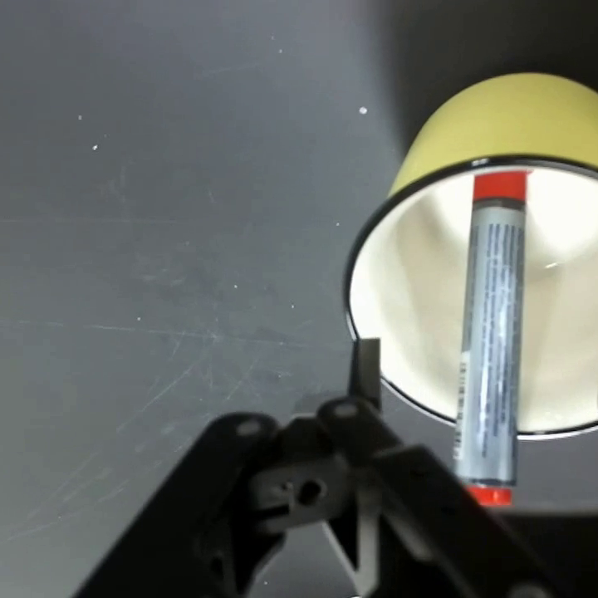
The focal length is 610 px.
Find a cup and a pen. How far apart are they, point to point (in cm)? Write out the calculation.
Cup: pixel (514, 124), depth ≈ 16.5 cm
Pen: pixel (491, 332), depth ≈ 17.8 cm
Gap across the image ≈ 5.7 cm
Depth gap = 17.8 − 16.5 = 1.3 cm
Total distance = √(gap across the image² + depth gap²) = √(5.7² + 1.3²) = 5.8 cm
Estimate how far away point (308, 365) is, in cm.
32.5
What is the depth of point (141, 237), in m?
0.29
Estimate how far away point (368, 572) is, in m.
0.10
